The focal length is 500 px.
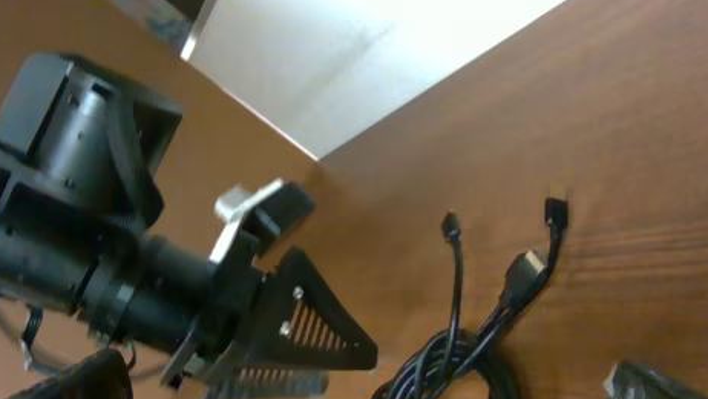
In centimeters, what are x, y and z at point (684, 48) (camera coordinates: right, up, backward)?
(25.0, 11.4, -36.2)

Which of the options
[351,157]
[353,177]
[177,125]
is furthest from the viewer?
[351,157]

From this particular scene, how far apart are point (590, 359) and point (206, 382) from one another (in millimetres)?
209

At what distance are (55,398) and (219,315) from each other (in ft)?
0.573

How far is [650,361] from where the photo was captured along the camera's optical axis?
23.9cm

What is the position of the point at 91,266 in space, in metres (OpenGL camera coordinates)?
(-0.128, -0.032, -0.246)

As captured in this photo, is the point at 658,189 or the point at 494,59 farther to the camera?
the point at 494,59

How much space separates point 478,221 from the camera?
44.7 centimetres

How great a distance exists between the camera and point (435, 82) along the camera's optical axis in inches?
31.69

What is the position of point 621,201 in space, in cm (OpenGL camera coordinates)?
(17.7, -0.2, -31.9)

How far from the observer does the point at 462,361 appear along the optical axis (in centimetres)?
33.1

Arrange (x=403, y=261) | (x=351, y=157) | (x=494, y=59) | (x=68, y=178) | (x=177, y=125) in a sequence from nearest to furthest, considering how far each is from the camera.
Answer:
(x=68, y=178), (x=177, y=125), (x=403, y=261), (x=494, y=59), (x=351, y=157)

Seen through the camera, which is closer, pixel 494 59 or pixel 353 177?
pixel 494 59

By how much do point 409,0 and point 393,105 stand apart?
221 millimetres

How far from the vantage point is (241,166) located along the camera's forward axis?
1.078m

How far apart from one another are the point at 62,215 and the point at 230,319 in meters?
0.095

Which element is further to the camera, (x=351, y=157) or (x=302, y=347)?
(x=351, y=157)

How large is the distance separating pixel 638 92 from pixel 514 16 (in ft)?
1.057

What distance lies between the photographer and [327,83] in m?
0.931

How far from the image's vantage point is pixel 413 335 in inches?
16.63

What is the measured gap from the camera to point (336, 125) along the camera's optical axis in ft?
3.364

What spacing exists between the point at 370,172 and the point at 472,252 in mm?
393

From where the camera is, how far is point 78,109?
0.233m
